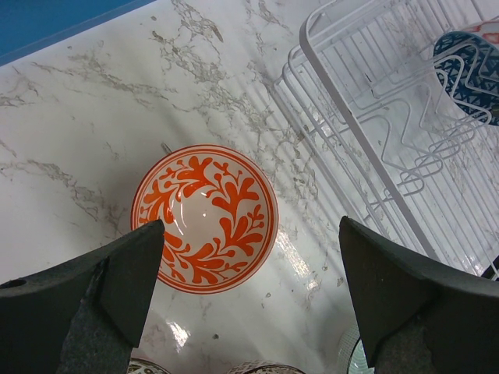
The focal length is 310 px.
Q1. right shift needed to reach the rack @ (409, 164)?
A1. Yes

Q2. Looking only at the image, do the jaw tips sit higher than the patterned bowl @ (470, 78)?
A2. No

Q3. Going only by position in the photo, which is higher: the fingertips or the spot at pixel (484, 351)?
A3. The fingertips

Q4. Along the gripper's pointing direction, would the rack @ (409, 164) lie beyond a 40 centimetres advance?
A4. No

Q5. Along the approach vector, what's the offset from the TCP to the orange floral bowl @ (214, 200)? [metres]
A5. 0.09 metres

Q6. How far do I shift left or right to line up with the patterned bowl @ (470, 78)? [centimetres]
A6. Right: 23 centimetres

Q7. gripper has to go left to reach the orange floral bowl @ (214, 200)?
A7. Yes

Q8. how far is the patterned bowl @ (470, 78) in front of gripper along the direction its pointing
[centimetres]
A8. 21 centimetres

